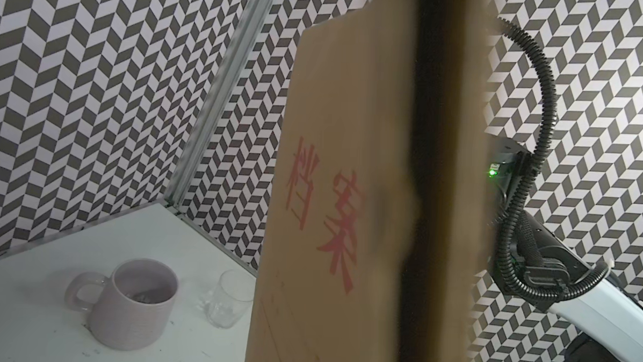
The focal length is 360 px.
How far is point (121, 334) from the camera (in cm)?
51.5
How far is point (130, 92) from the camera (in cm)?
58.7
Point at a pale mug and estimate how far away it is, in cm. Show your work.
Location: (136, 303)
Opposite edges: (116, 269), (136, 348)
Size in pixels = sqrt((136 - 116)^2 + (348 - 269)^2) = 81 px
Physical size: about 11.3 cm
Distance from the camera = focal length * physical size / size in pixels = 360 * 11.3 / 81 = 50.2 cm
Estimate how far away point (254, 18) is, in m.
0.727
